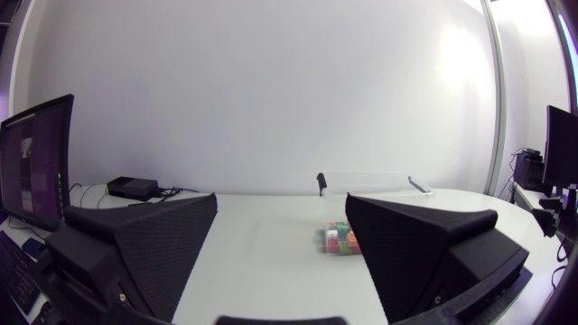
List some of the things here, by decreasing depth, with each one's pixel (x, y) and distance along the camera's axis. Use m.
- black power adapter box: [140, 190]; 0.676 m
- clear plastic bin: [340, 239]; 0.441 m

